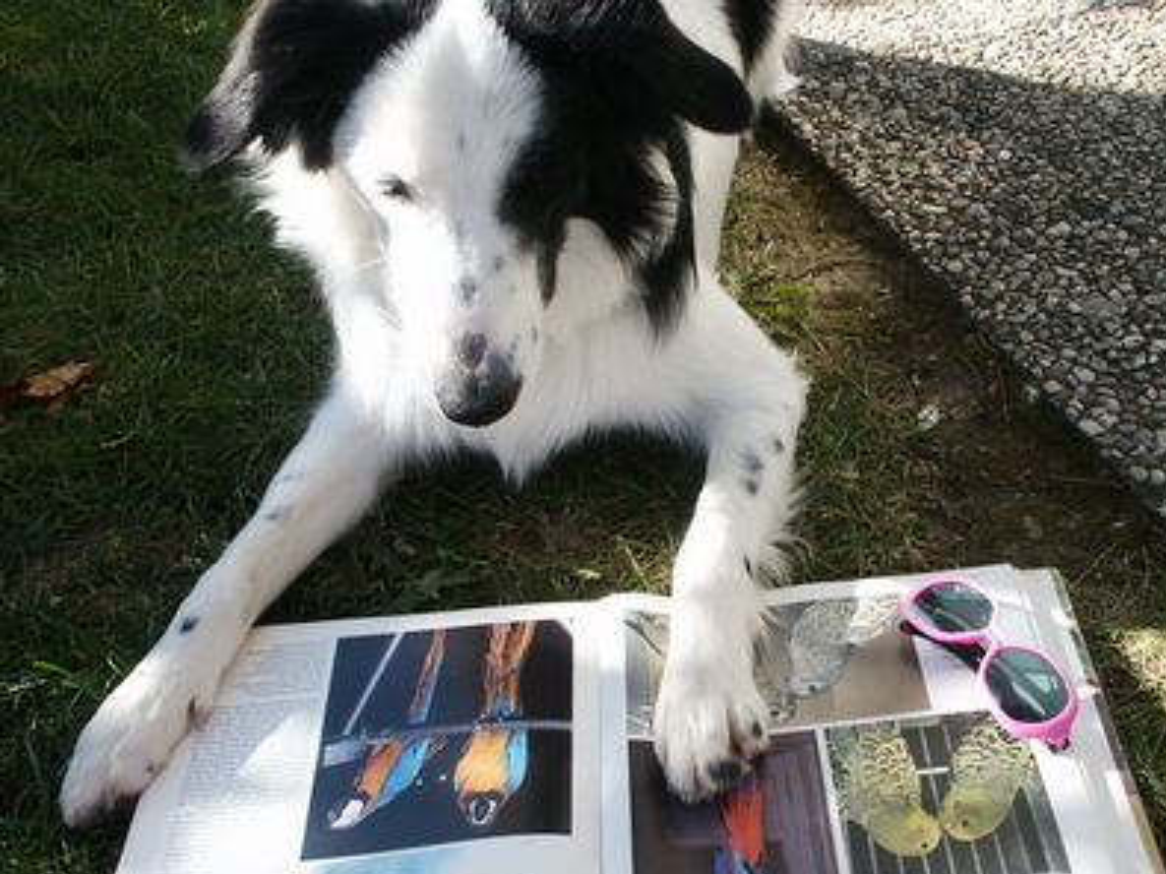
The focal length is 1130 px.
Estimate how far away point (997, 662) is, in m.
0.58
